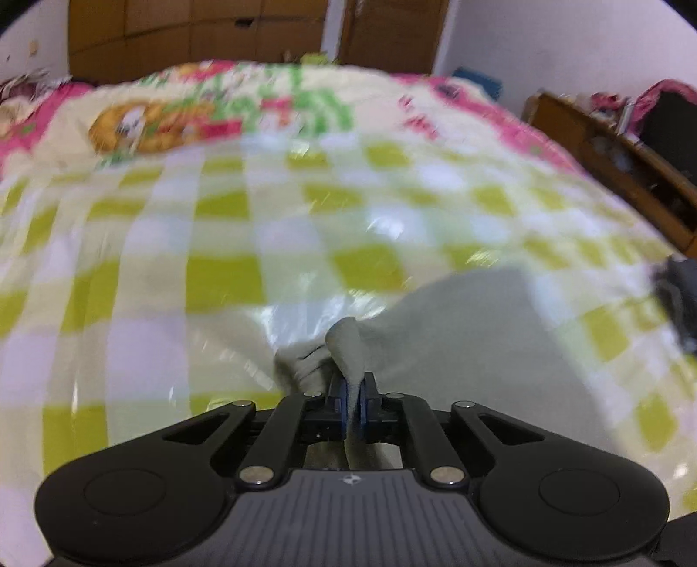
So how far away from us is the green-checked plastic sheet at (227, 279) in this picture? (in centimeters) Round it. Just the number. 21
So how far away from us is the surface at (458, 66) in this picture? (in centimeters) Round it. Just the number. 216
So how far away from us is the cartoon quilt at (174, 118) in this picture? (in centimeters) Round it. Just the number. 42
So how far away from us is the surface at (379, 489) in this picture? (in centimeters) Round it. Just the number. 6
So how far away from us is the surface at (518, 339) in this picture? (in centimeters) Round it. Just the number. 21
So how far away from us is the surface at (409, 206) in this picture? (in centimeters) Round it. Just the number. 33
